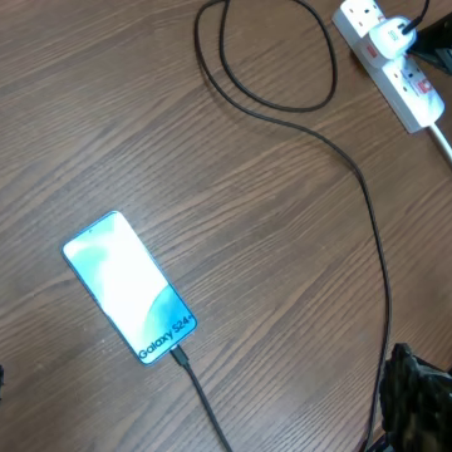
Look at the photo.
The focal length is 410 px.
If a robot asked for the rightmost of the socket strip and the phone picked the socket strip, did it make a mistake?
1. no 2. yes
1
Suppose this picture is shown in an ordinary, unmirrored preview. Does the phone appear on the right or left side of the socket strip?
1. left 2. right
1
